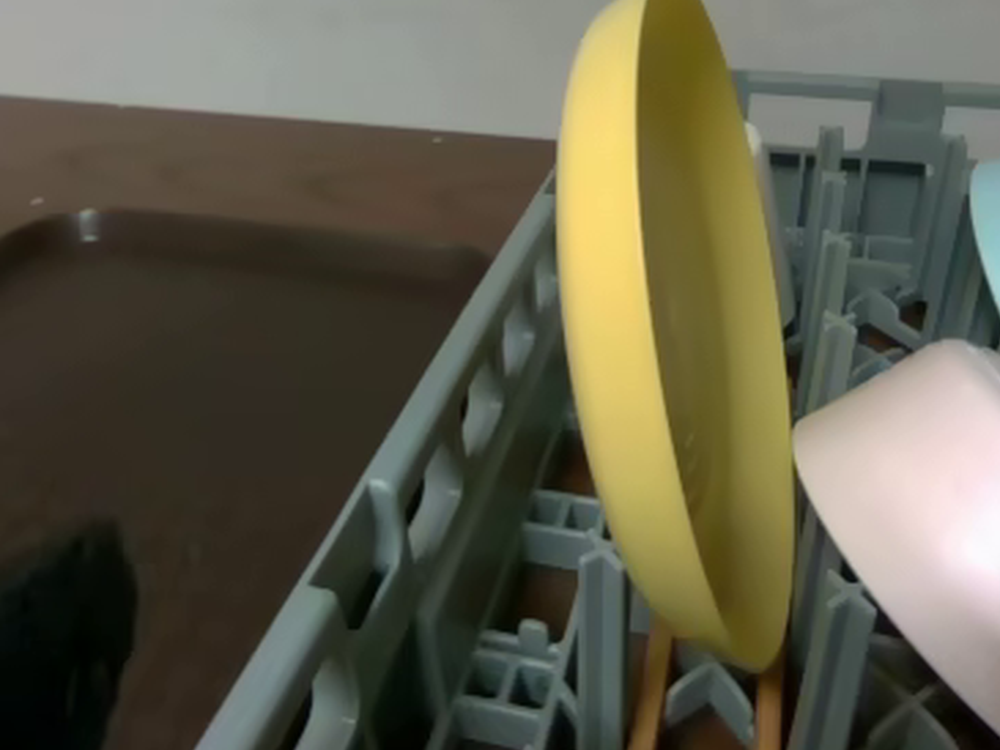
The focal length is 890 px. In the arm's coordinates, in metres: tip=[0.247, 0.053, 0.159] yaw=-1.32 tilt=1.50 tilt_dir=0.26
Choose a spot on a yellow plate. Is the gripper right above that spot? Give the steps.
Yellow plate: pixel (686, 554)
Where the gripper would land: below the picture
Error right in the picture ≈ 0.023 m
Error up in the picture ≈ 0.057 m
Picture right, in the arm's axes = (cos(yaw), sin(yaw)) = (cos(-1.32), sin(-1.32)) = (0.248, -0.969)
Picture up, in the arm's axes = (-sin(yaw), cos(yaw)) = (0.969, 0.248)
Move = error right · picture right + error up · picture up = 0.023 · (0.248, -0.969) + 0.057 · (0.969, 0.248) = (0.061, -0.008) m
New position = tip + move = (0.247, 0.053) + (0.061, -0.008) = (0.308, 0.045) m
Length of the move = √(0.061² + (-0.008)²) = 0.062 m
Lined up (within 0.02 m)? 0.062 ≥ 0.02, so no
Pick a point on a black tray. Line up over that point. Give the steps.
Black tray: pixel (143, 373)
Where the gripper would land: below the picture
Error right in the picture ≈ -0.198 m
Error up in the picture ≈ 0.266 m
Picture right, in the arm's axes = (cos(yaw), sin(yaw)) = (cos(-1.32), sin(-1.32)) = (0.248, -0.969)
Picture up, in the arm's axes = (-sin(yaw), cos(yaw)) = (0.969, 0.248)
Move = error right · picture right + error up · picture up = -0.198 · (0.248, -0.969) + 0.266 · (0.969, 0.248) = (0.209, 0.258) m
New position = tip + move = (0.247, 0.053) + (0.209, 0.258) = (0.456, 0.311) m
Length of the move = √(0.209² + 0.258²) = 0.332 m
Lined up already (within 0.02 m)? 0.332 ≥ 0.02, so no
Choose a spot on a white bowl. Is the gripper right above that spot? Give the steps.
White bowl: pixel (949, 444)
Where the gripper would land: below the picture
Error right in the picture ≈ 0.084 m
Error up in the picture ≈ 0.088 m
Picture right, in the arm's axes = (cos(yaw), sin(yaw)) = (cos(-1.32), sin(-1.32)) = (0.248, -0.969)
Picture up, in the arm's axes = (-sin(yaw), cos(yaw)) = (0.969, 0.248)
Move = error right · picture right + error up · picture up = 0.084 · (0.248, -0.969) + 0.088 · (0.969, 0.248) = (0.106, -0.060) m
New position = tip + move = (0.247, 0.053) + (0.106, -0.060) = (0.353, -0.007) m
Length of the move = √(0.106² + (-0.060)²) = 0.122 m
Lined up (within 0.02 m)? 0.122 ≥ 0.02, so no
